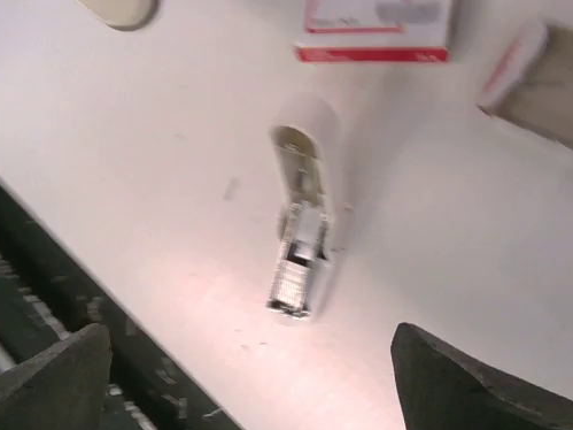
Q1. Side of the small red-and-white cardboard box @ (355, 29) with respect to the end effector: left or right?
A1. Horizontally, the small red-and-white cardboard box @ (355, 29) is offset from the gripper to the right.

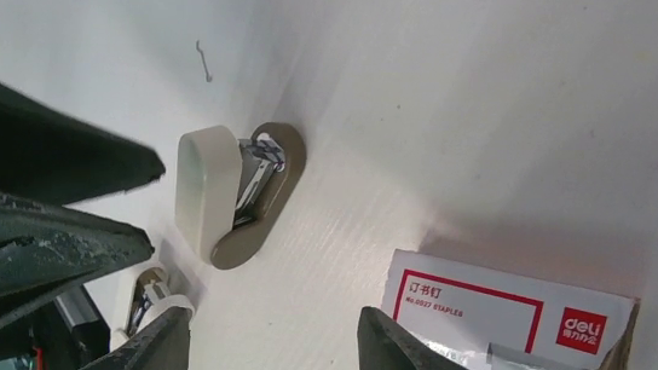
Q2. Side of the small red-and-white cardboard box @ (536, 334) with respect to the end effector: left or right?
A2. Horizontally, the small red-and-white cardboard box @ (536, 334) is offset from the gripper to the right.

